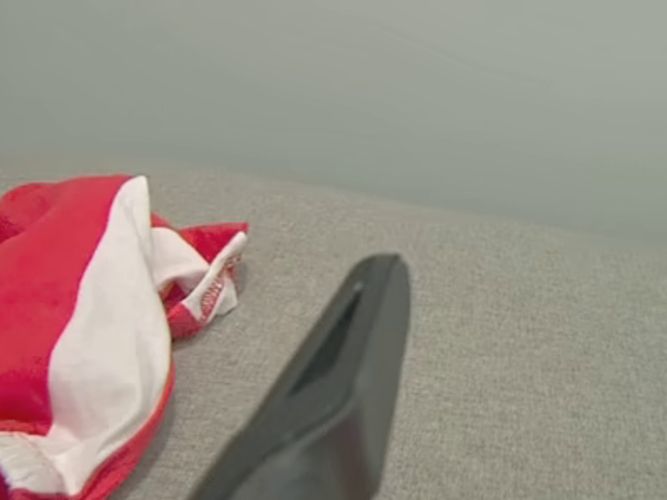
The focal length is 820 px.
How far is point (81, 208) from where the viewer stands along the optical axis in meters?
0.335

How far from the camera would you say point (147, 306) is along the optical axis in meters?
0.309

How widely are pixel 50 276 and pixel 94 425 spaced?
0.058m

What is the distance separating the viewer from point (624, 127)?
2.326 ft

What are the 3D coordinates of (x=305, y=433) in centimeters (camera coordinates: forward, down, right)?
(8.5, 1.7, -0.2)

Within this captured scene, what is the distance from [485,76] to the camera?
0.716 m

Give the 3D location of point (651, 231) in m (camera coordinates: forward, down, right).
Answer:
(0.750, -0.012, 0.296)

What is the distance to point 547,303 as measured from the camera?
38.6cm

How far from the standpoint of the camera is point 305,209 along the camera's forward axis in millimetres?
469

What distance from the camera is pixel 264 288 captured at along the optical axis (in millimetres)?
386

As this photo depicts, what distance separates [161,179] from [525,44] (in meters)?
0.348

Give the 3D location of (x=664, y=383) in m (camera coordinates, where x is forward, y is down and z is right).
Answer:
(0.331, 0.058, 0.135)

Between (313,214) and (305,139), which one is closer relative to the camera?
(313,214)

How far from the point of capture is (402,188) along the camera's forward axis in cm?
78.5

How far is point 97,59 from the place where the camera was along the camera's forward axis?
0.792m

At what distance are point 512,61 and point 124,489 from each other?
52.5 centimetres

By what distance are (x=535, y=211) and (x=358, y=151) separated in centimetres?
17.3

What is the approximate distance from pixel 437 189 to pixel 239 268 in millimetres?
405

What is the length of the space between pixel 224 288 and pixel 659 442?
185mm
